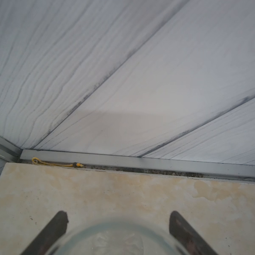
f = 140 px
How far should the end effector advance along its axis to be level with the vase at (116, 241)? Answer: about 5.9 centimetres
